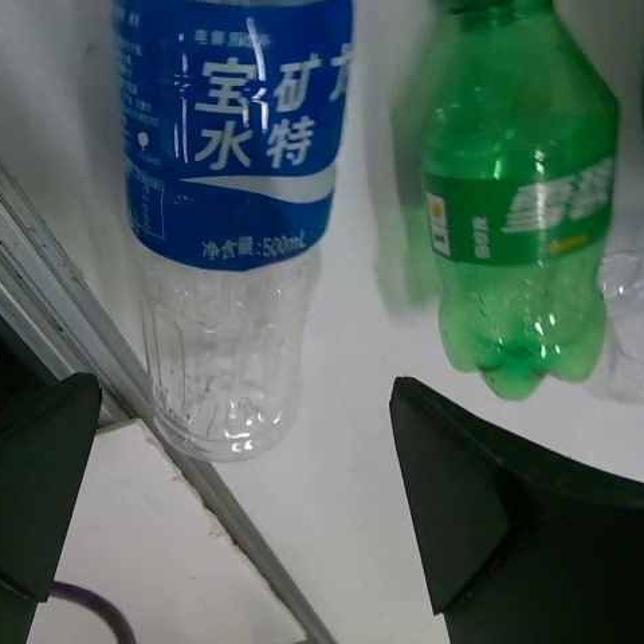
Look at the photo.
If the blue-labelled bottle at (236, 83) were picked up and set down at the green bottle at (517, 134), which way would it have moved across the image: left or right?
Right.

Would a 4.2 cm advance along the gripper axis move the fingertips beyond the level of the green bottle at (517, 134)?
Nope.

